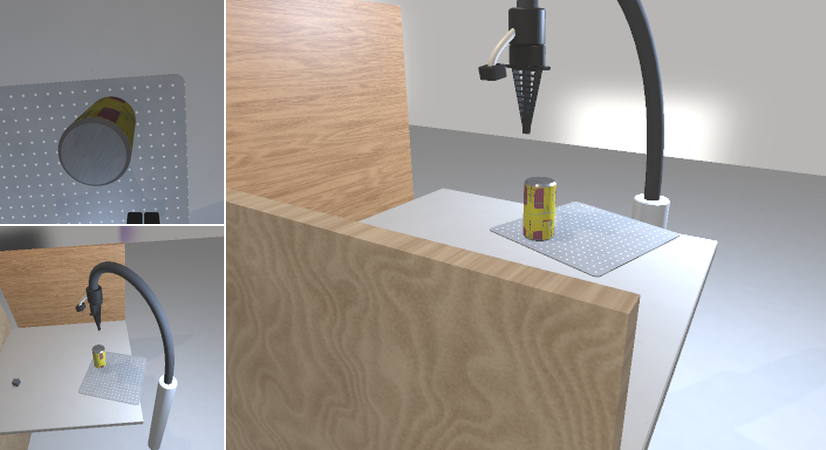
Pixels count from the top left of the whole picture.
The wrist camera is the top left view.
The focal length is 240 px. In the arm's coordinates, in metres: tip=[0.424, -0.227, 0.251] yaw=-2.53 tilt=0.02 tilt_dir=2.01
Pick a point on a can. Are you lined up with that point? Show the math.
Can: at (99, 142)
Spot straight below the gripper: (143, 117)
Error right in the picture: about -0.039 m
Error up in the picture: about 0.009 m (measured parallel to the ground, though from here the point appears below the landing spot)
Picture right, in the arm's axes = (cos(yaw), sin(yaw)) = (cos(-2.53), sin(-2.53)) = (-0.819, -0.574)
Picture up, in the arm's axes = (-sin(yaw), cos(yaw)) = (0.574, -0.819)
Move = error right * picture right + error up * picture up = -0.039 * (-0.819, -0.574) + 0.009 * (0.574, -0.819) = (0.037, 0.015) m
Target = tip + move = (0.424, -0.227) + (0.037, 0.015) = (0.461, -0.212) m
Length of the move = sqrt(0.037^2 + 0.015^2) = 0.040 m
Lined up (within 0.02 m)? 0.040 >= 0.02, so no
